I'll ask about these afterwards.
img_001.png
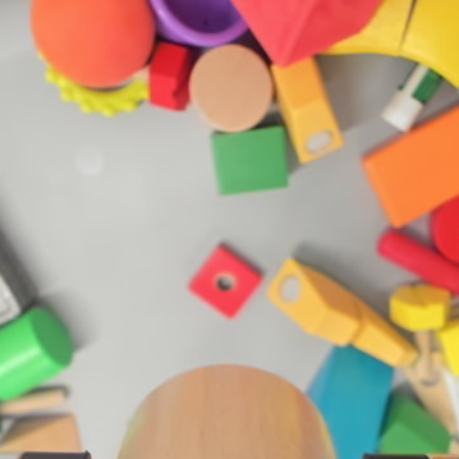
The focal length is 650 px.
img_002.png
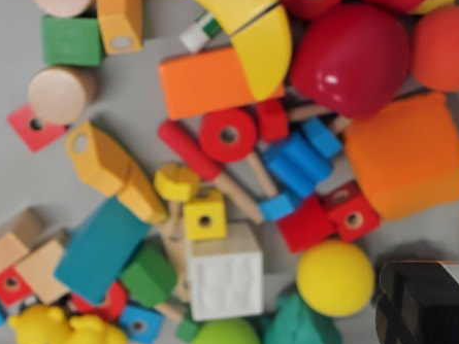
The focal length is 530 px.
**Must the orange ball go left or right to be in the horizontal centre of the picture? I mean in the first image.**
right

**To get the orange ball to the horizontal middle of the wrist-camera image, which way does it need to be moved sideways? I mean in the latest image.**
left

